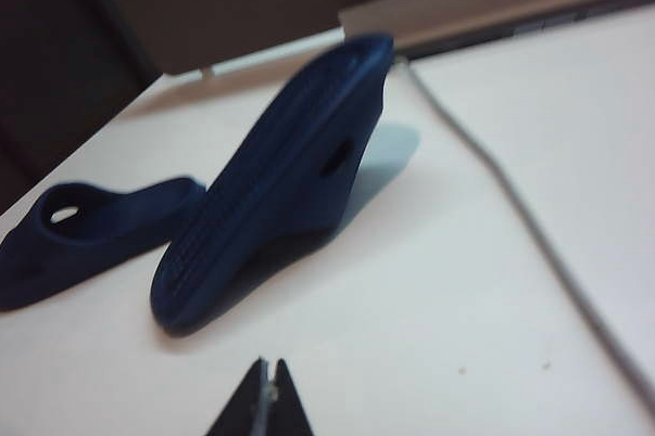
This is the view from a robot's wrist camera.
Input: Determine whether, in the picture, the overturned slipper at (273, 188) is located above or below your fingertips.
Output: In the picture, the overturned slipper at (273, 188) is above the fingertips.
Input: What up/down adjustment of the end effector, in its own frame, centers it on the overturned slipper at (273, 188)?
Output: It's 10.7 cm down.
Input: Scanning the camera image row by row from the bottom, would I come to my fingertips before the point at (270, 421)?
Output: No.
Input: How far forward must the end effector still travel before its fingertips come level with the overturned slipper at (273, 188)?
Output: Roughly 22.6 cm ahead of the tips.
